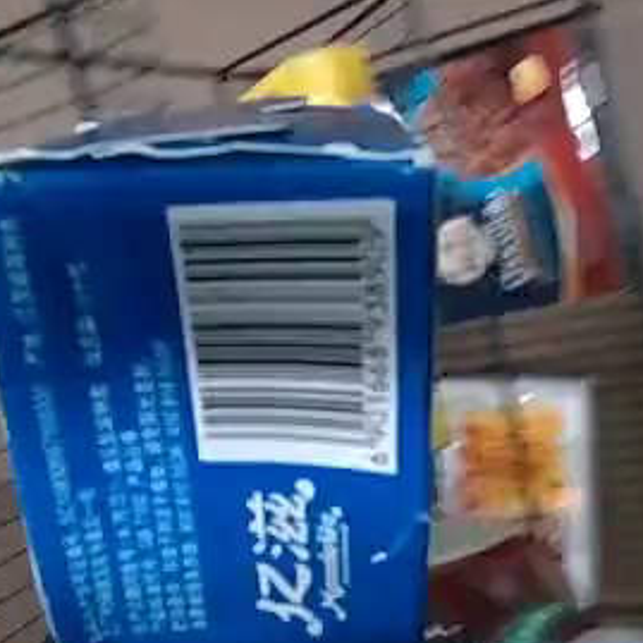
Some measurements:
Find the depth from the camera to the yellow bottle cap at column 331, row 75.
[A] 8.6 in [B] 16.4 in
[B]
